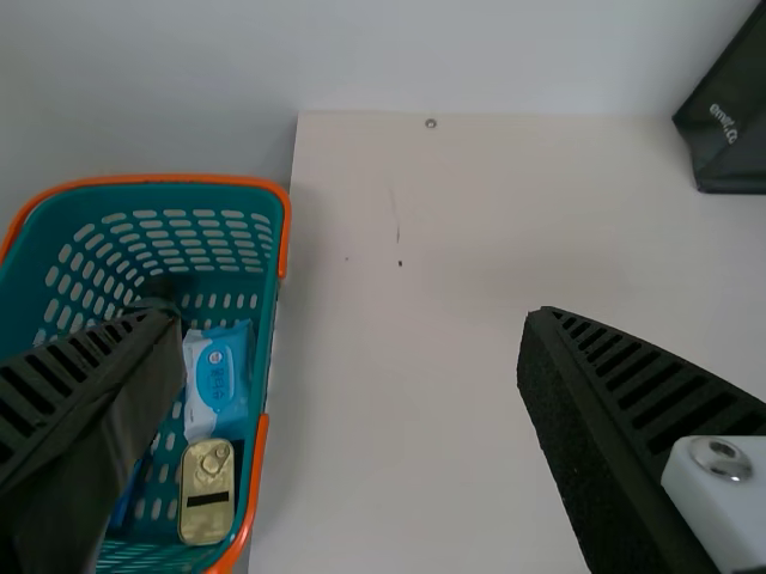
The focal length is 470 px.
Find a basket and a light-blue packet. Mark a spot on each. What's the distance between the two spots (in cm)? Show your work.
Basket: pixel (80, 250), depth ~ 51.5 cm
Light-blue packet: pixel (217, 353), depth ~ 54.4 cm
Offset across the image ~ 18.6 cm
Depth offset = 54.4 - 51.5 = 2.9 cm
Total distance = sqrt(offset across the image**2 + depth offset**2) = sqrt(18.6**2 + 2.9**2) = 18.8 cm
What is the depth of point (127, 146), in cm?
64.6
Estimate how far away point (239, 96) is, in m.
0.577
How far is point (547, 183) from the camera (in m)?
0.552
